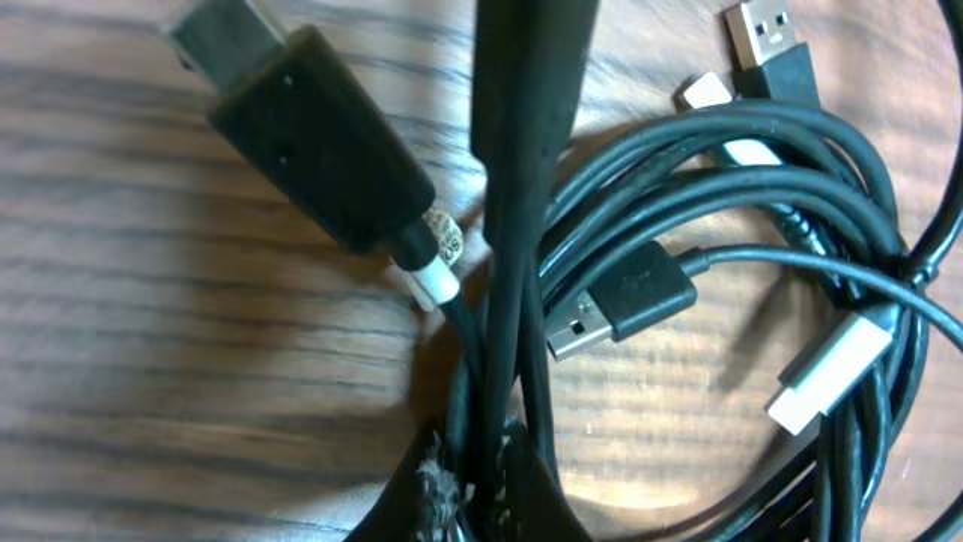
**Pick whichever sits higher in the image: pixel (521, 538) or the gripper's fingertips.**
the gripper's fingertips

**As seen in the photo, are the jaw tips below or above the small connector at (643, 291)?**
below

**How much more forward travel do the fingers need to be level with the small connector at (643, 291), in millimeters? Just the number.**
16

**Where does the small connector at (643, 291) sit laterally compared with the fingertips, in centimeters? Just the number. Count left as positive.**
-3

